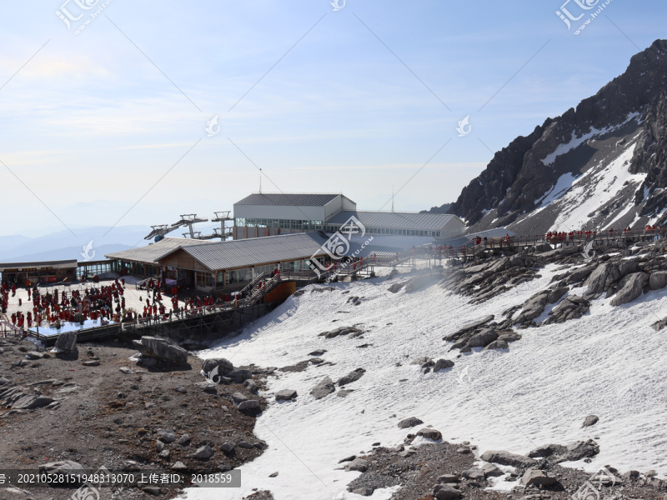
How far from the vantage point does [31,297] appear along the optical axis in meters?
45.3

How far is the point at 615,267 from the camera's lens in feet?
93.5

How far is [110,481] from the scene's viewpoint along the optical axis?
17370 mm

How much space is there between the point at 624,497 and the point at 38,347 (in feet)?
102

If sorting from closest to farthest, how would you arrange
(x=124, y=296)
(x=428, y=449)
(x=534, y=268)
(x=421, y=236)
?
(x=428, y=449)
(x=534, y=268)
(x=124, y=296)
(x=421, y=236)

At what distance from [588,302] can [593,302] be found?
443 millimetres

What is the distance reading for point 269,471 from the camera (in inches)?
751

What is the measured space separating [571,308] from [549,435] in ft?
38.4

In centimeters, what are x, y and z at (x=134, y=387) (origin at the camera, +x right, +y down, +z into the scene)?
(-966, 671, 2475)

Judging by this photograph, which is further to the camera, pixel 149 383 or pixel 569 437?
pixel 149 383

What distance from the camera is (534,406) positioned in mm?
20250

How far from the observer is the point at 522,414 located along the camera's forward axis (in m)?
19.9

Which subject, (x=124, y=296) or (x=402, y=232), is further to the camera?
(x=402, y=232)

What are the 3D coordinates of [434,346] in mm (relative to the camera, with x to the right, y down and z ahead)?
(5854, 5564, 29198)

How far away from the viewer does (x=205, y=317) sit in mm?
40967

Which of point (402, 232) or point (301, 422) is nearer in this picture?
point (301, 422)

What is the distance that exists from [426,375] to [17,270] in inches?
1798

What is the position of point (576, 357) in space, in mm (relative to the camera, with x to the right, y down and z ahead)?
(11091, 4929, 22996)

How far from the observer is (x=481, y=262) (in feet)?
144

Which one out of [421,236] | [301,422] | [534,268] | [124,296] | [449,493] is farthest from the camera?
[421,236]

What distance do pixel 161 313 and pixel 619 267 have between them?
3161 centimetres

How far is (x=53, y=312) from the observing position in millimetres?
38625

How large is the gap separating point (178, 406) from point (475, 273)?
82.8 feet
